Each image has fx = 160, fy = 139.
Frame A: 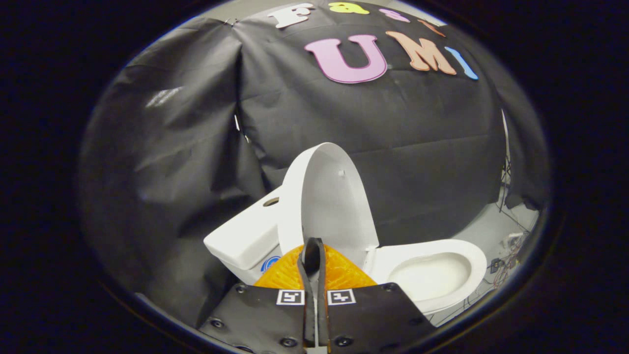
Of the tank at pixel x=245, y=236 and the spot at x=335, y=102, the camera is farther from the spot at x=335, y=102.
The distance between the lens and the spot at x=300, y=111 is 560 millimetres.
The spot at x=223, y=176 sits 449 millimetres from the camera.
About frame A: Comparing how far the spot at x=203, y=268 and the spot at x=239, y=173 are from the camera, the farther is the spot at x=239, y=173.
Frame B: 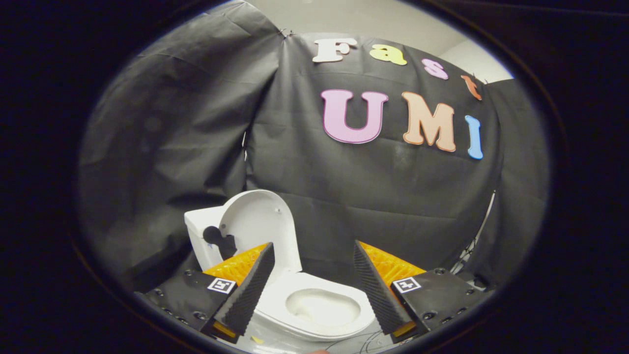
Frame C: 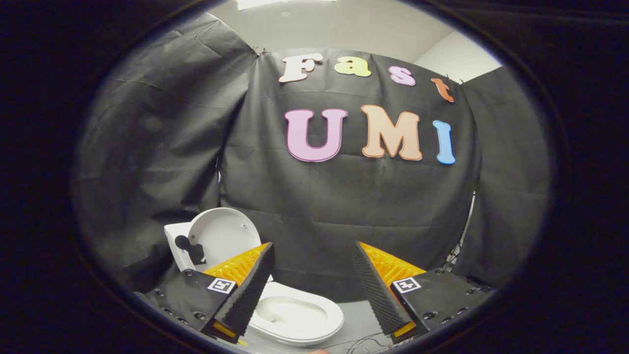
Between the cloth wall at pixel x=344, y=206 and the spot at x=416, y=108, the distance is 727 millimetres.
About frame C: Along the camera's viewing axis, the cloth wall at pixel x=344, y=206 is 715 millimetres out.
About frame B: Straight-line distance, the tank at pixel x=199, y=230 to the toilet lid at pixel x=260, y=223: 205 millimetres.
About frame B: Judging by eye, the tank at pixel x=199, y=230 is 294 millimetres from the camera.
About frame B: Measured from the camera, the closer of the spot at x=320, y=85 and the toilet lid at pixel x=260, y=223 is the toilet lid at pixel x=260, y=223.
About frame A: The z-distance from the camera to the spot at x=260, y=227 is 224 millimetres.
